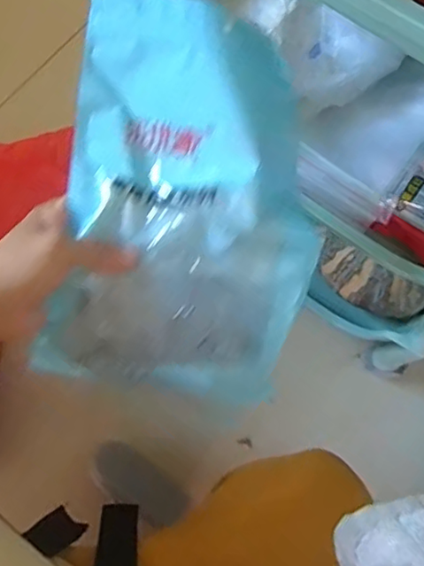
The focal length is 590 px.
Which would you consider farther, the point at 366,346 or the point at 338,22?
the point at 366,346

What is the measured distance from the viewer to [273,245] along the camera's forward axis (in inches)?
15.73

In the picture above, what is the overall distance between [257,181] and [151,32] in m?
0.120

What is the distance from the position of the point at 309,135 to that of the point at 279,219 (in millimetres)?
177

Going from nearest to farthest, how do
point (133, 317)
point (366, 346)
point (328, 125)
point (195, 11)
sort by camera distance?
point (195, 11), point (133, 317), point (328, 125), point (366, 346)

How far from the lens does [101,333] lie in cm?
41.9

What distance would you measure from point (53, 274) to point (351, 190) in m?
0.259

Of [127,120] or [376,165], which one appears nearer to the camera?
[127,120]

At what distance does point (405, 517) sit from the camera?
1.047 ft

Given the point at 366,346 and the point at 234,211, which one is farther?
the point at 366,346

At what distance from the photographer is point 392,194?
0.499 meters

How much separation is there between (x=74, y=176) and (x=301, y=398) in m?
0.508

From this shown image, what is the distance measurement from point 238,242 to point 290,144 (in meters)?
0.082

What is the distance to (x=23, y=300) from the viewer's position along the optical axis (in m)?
0.381

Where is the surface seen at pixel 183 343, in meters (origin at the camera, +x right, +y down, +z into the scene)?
(-0.020, 0.039, 0.410)

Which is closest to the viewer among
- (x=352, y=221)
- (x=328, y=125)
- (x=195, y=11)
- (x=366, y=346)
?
(x=195, y=11)

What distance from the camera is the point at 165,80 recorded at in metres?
0.381

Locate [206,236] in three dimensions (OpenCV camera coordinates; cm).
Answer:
(-0.4, -3.1, 39.3)

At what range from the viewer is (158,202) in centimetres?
39.8

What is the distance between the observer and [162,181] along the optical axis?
399 mm

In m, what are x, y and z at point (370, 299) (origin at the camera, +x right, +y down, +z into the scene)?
(0.179, 0.016, 0.698)

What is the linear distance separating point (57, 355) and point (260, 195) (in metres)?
0.186

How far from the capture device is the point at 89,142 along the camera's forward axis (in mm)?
395
